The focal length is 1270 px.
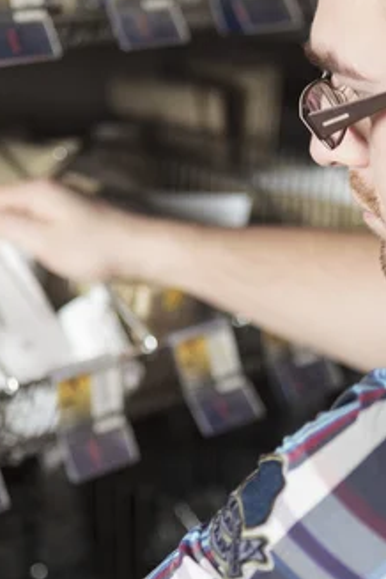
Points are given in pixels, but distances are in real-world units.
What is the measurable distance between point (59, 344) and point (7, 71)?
0.71 metres

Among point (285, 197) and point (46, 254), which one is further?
point (285, 197)

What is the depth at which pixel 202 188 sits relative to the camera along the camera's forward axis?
197cm

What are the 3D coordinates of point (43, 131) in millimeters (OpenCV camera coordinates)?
(-257, -271, 2173)

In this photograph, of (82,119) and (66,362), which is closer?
(66,362)

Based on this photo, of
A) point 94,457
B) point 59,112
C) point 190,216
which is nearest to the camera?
point 94,457

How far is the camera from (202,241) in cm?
162

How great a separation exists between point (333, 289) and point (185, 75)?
720 millimetres

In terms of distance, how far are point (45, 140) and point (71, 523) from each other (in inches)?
26.0

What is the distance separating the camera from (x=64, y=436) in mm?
1466

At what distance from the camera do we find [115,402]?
152 cm

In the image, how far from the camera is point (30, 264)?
1627mm

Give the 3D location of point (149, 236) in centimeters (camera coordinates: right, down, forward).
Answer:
(-6, -7, 162)

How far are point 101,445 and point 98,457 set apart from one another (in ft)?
0.05

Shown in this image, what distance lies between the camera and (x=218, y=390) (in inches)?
65.5

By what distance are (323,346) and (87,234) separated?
337mm

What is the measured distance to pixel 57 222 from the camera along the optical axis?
5.21 ft

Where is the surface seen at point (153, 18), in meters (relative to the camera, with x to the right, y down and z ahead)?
(-0.05, -0.32, 1.51)

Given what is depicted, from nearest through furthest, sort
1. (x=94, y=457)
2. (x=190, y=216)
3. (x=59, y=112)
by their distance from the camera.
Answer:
1. (x=94, y=457)
2. (x=190, y=216)
3. (x=59, y=112)

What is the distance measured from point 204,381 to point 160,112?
23.5 inches

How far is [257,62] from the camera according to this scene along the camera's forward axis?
83.4 inches

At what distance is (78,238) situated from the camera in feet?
5.23

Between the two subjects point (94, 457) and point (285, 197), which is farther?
point (285, 197)
